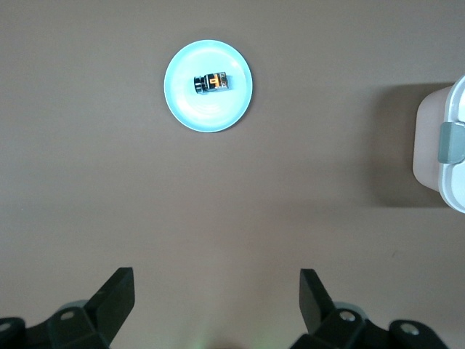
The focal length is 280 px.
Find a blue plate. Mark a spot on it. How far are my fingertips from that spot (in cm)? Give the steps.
Where the fingertips would meet: pixel (217, 284), depth ~ 16.4 cm
Blue plate: pixel (189, 102), depth ~ 60.3 cm
Forward = object depth - fingertip depth = 60.3 - 16.4 = 43.9 cm
Right of the fingertips ~ -8.6 cm
Down from the fingertips ~ -22.4 cm
Distance = sqrt(forward**2 + right**2 + down**2) = sqrt(43.9**2 + (-8.6)**2 + (-22.4)**2) = 50.0 cm
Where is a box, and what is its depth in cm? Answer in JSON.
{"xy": [436, 145], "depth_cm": 48.9}
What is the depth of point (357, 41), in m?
0.565
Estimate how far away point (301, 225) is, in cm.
63.3
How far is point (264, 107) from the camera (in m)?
0.599
